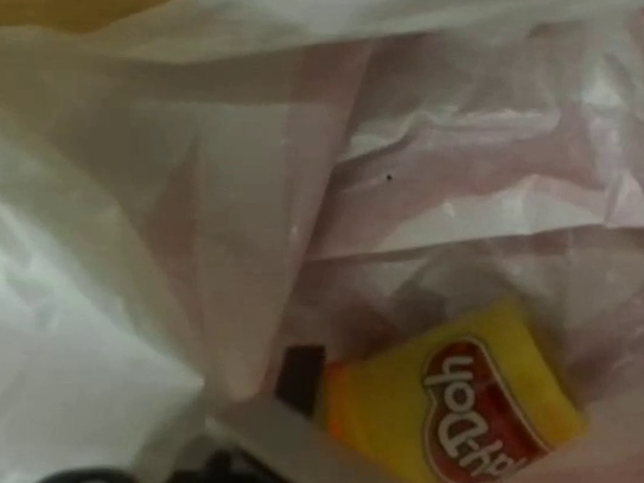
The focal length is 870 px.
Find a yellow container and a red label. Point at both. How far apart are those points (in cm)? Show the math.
Yellow container: pixel (450, 406), depth ≈ 19.6 cm
Red label: pixel (482, 442), depth ≈ 19.5 cm
Gap in the image plane ≈ 1.1 cm
Depth gap = 19.6 − 19.5 = 0.1 cm
Total distance = √(gap in the image plane² + depth gap²) = √(1.1² + 0.1²) = 1.1 cm
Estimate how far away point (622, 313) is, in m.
0.221
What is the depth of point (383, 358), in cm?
21.0
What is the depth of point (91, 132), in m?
0.178
